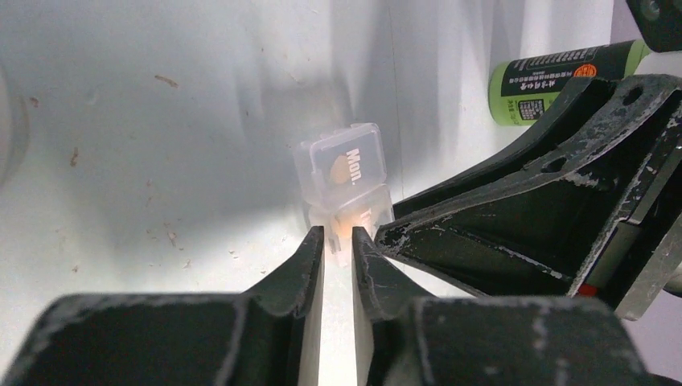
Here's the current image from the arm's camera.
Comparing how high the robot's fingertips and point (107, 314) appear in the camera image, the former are higher.
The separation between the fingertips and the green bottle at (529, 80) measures 185 millimeters.
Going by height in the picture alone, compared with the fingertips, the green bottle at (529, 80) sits higher.
